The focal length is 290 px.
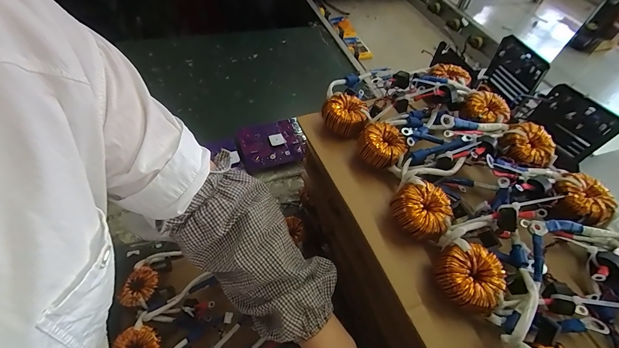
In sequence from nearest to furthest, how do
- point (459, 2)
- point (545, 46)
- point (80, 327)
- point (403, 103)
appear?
point (80, 327) → point (403, 103) → point (545, 46) → point (459, 2)

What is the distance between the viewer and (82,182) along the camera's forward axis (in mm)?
209

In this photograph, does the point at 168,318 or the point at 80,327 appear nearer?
the point at 80,327

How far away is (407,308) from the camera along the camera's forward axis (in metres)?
0.290

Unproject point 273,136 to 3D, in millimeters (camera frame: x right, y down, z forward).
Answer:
(-84, -87, 677)

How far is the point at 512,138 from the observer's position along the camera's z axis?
1.255ft

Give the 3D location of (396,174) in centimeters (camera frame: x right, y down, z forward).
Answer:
(10.9, 0.0, 36.6)

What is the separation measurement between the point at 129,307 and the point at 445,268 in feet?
1.376

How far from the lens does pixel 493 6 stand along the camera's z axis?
1391 millimetres

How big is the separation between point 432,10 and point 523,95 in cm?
80.8

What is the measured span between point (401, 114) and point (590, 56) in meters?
1.325

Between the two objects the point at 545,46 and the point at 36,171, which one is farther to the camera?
the point at 545,46

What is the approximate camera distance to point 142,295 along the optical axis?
1.363 feet

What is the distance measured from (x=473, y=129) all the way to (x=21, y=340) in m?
0.468

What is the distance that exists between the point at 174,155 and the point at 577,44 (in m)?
1.596

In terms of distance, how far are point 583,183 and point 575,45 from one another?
1243mm

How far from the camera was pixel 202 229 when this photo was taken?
0.298 meters

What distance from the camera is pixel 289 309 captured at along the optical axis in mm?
299

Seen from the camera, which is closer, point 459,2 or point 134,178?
point 134,178

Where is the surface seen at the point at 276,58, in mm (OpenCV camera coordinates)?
(-108, -376, 953)

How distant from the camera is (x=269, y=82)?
0.851m

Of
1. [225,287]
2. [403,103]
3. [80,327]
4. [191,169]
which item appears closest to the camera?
[80,327]

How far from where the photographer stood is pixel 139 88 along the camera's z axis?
25.5 centimetres
